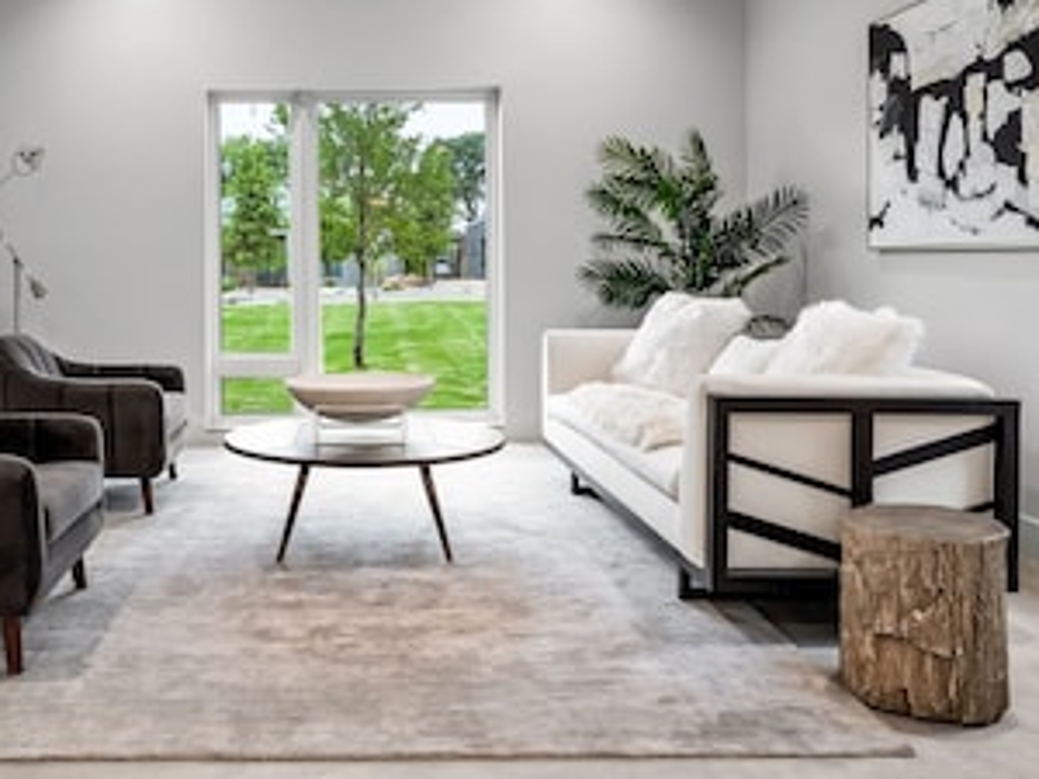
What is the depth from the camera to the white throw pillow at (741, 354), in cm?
420.7
